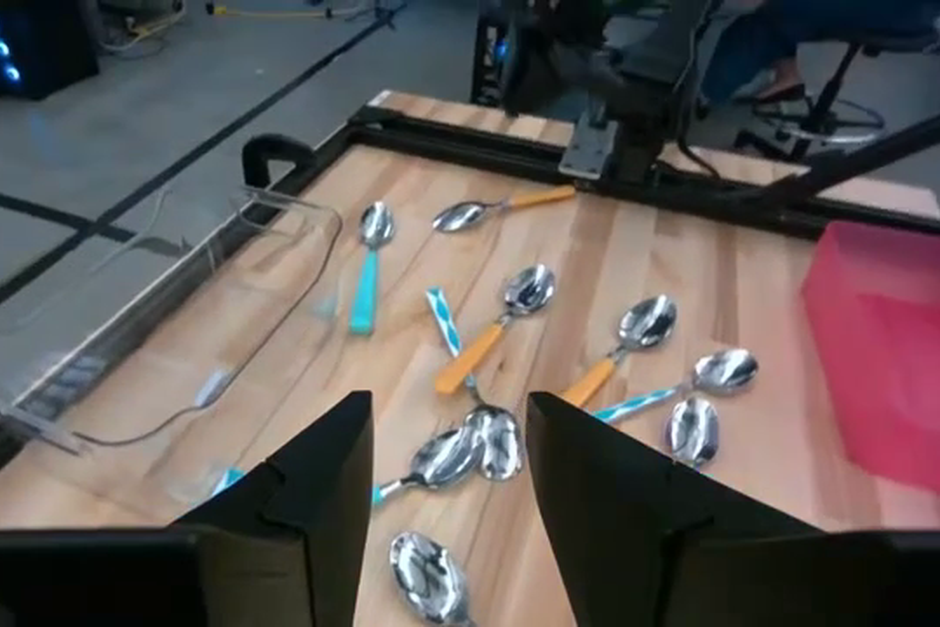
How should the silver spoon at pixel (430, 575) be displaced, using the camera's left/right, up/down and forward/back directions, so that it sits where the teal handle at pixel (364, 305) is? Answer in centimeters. Left by 5.0 centimetres; up by 16.5 centimetres; forward by 18.5 centimetres.
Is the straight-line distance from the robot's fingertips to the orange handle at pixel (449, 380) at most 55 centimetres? Yes.
